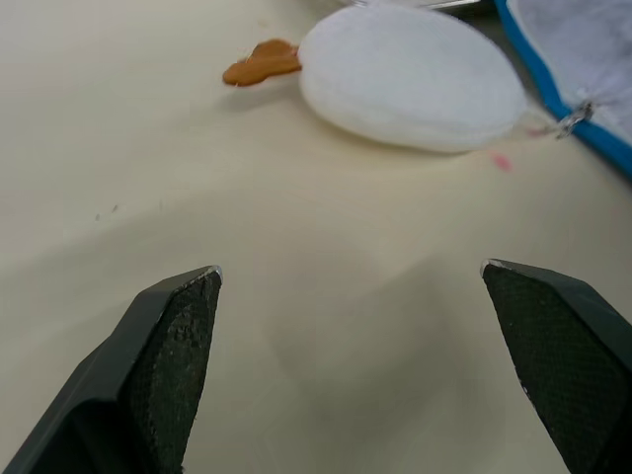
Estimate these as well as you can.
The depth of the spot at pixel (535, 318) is 7.9 cm.
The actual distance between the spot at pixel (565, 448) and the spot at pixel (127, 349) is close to 7.8 cm.
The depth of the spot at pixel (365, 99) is 13.9 cm.
